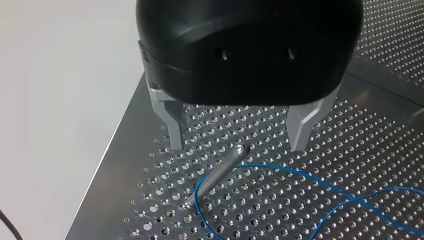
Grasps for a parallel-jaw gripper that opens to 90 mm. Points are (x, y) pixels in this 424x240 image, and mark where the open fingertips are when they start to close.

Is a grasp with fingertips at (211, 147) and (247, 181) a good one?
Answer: Yes

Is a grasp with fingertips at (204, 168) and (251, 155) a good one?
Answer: Yes

